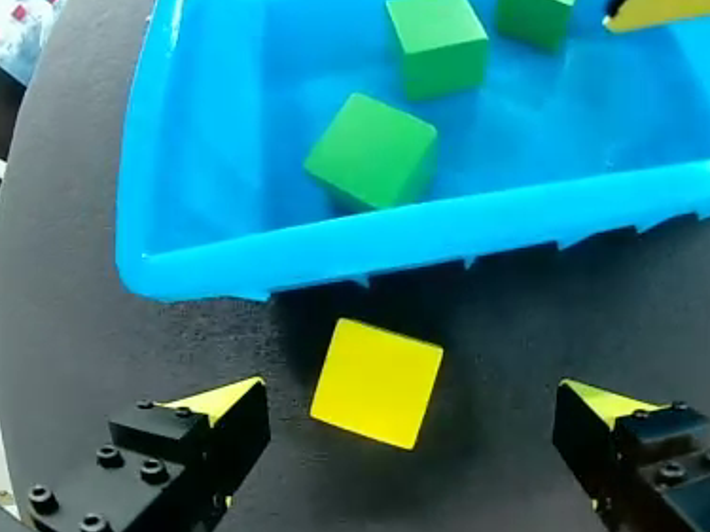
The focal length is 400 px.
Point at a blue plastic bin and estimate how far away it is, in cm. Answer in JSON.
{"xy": [701, 118], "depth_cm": 14.2}
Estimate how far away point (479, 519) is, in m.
0.116
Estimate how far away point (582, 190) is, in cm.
6.7
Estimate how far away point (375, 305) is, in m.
0.136
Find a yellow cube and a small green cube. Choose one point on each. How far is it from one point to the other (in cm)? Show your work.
Yellow cube: at (377, 375), depth ≈ 10.3 cm
Small green cube: at (373, 158), depth ≈ 11.1 cm
Difference across the image ≈ 6.0 cm
Depth difference = 11.1 - 10.3 = 0.8 cm
Total distance = √(difference across the image² + depth difference²) = √(6.0² + 0.8²) = 6.1 cm
